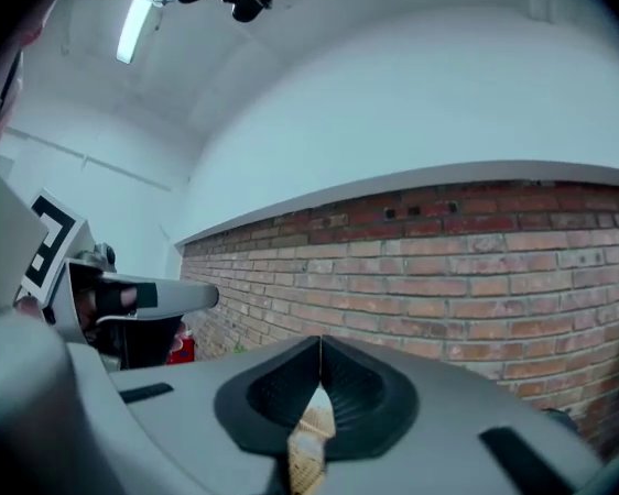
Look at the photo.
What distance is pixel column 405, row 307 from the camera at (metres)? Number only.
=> 0.400
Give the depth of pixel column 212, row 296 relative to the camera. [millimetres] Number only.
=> 138
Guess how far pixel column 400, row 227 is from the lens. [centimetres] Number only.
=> 46.1
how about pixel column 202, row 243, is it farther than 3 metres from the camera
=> no
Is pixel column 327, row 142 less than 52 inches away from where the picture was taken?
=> yes
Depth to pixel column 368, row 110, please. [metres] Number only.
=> 0.465
